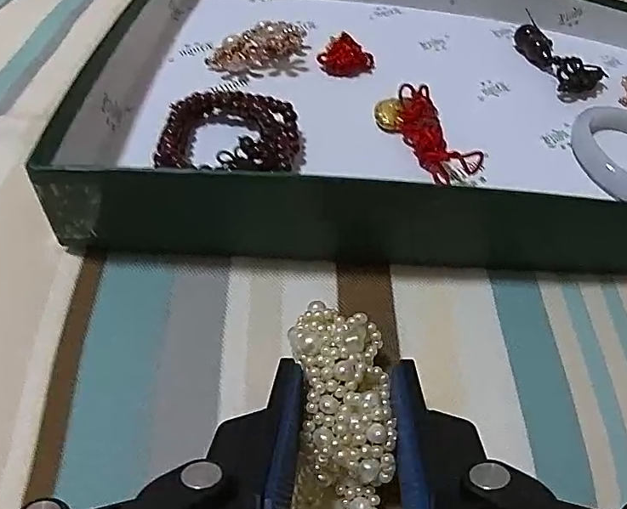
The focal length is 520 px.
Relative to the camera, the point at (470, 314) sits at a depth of 16 centimetres.
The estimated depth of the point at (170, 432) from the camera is 13 centimetres.
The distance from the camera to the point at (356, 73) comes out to 24 centimetres.
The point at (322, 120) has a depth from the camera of 21 centimetres.
